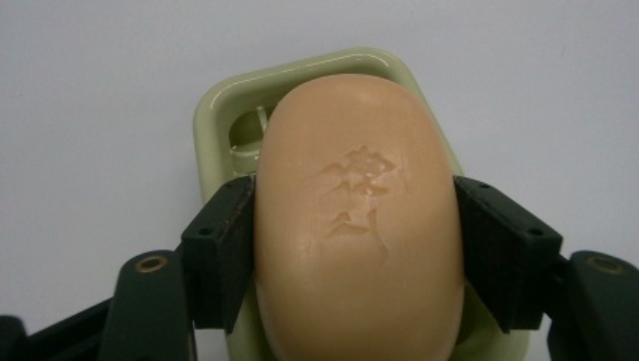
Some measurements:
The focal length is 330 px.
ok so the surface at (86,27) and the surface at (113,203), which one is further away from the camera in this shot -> the surface at (86,27)
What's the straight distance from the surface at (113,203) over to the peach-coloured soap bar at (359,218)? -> 11.9 centimeters
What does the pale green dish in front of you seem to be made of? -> Plastic
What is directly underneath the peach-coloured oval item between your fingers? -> A pale green dish
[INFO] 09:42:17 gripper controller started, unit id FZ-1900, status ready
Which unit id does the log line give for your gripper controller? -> The log line gives the unit id as FZ-1900.
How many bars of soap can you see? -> One
